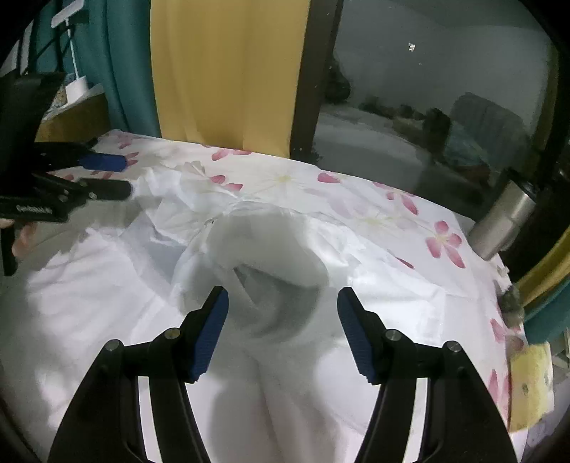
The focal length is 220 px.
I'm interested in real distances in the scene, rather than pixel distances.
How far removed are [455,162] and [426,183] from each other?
13.4 cm

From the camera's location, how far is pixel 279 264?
181 mm

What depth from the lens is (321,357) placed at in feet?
0.51

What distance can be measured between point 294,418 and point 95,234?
0.29 m

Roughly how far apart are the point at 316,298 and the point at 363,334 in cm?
8.7

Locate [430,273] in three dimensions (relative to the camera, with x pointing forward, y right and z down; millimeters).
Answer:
(230, 187, 49)

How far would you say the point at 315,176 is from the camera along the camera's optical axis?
34.7 centimetres

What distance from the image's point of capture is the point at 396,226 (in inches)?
11.27

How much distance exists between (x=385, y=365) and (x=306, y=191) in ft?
0.91

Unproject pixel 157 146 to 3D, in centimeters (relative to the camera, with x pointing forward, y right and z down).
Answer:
(37.0, -25.9, -18.2)

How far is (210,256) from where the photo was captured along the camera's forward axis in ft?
0.60

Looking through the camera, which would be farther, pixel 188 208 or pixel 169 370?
pixel 188 208

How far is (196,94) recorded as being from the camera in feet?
1.00

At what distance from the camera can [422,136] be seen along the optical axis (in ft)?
1.56

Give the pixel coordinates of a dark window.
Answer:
[428, 107]

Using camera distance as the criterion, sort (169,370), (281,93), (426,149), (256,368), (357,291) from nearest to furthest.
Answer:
(169,370), (256,368), (357,291), (281,93), (426,149)

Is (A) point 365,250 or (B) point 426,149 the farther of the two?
(B) point 426,149

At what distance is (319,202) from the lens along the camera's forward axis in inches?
11.83
